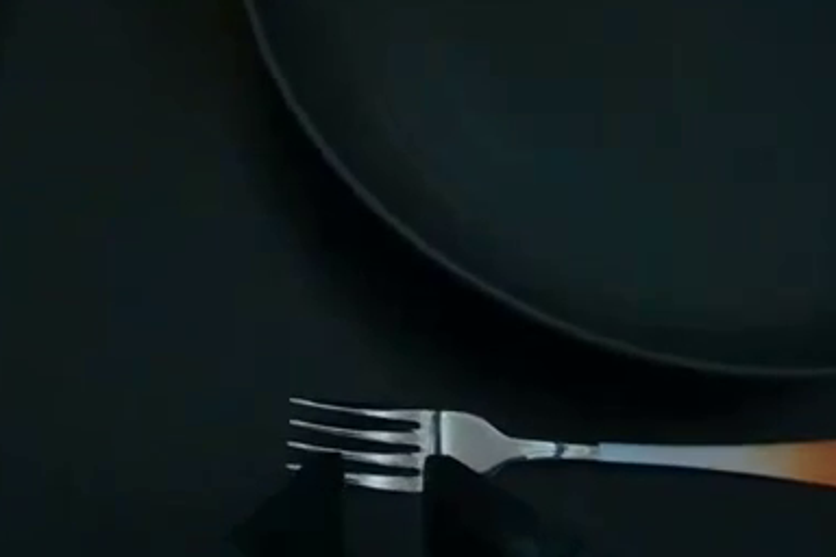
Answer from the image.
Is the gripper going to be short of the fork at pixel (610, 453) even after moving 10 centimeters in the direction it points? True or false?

False.

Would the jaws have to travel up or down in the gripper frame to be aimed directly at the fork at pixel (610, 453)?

Down.

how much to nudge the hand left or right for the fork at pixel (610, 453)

Right by 6.4 centimeters.

